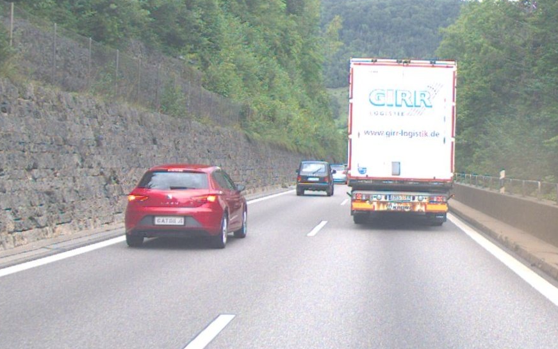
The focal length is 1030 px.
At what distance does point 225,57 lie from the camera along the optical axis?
5668 cm

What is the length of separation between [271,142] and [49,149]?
41360mm

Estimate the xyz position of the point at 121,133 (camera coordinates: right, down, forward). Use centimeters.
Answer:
(-393, -99, 2678)

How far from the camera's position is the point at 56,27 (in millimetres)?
27152

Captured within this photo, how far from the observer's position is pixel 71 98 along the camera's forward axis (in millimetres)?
23129

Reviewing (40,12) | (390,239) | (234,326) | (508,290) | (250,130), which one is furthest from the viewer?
(250,130)

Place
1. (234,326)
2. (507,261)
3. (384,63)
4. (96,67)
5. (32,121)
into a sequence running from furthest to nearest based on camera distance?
(96,67), (384,63), (32,121), (507,261), (234,326)

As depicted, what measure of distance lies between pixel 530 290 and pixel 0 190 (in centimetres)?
921

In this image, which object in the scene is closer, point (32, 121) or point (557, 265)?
point (557, 265)

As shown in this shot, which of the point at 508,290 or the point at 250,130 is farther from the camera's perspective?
the point at 250,130

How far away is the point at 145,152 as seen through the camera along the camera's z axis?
2877 cm

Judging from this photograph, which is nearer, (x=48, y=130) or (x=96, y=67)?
(x=48, y=130)

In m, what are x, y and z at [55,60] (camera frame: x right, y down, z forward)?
(-5.41, -2.66, 26.23)

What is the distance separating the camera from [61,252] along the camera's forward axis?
58.6 feet

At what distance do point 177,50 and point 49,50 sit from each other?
770 inches

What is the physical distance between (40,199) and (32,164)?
626 mm

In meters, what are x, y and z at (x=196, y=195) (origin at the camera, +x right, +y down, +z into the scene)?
(-1.34, 0.33, 17.37)

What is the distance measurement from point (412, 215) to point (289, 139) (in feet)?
158

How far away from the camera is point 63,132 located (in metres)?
21.9

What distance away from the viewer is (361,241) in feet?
69.2

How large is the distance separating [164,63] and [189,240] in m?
23.6

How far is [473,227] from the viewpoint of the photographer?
26.5 metres

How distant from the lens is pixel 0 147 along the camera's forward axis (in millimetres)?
18209
